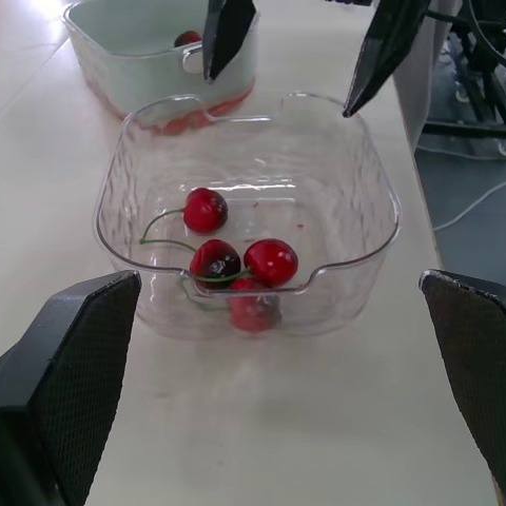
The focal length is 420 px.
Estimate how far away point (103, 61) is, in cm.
32.5
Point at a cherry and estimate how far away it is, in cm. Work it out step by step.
Position in the image: (271, 260)
Edge pixels: (254, 243), (289, 278)
Size in the image = sqrt((289 - 254)**2 + (278 - 243)**2) = 49 px
True size ~ 3.0 cm
Depth = focal length * true size / size in the image = 420 * 3.0 / 49 = 25.7 cm
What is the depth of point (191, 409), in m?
0.207
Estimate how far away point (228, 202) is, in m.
0.310
